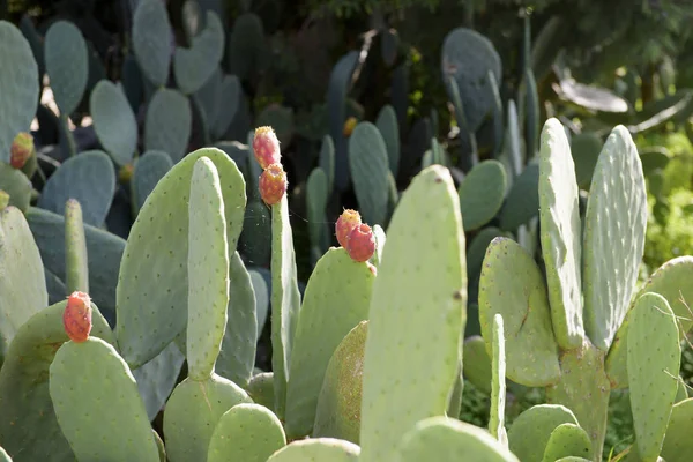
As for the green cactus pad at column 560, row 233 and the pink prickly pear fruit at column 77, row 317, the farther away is the green cactus pad.
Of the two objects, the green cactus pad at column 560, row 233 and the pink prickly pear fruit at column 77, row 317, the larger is the green cactus pad.
